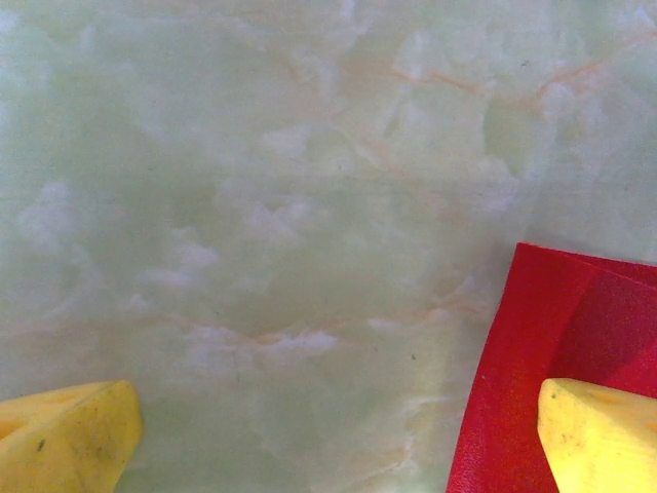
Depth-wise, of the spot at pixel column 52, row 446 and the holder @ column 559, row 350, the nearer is the spot at pixel column 52, row 446.
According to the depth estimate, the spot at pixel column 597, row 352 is 0.096 meters from the camera.
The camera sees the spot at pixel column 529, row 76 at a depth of 0.104 meters.
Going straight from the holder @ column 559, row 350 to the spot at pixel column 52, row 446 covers 0.107 meters.
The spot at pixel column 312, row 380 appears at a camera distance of 0.099 meters.
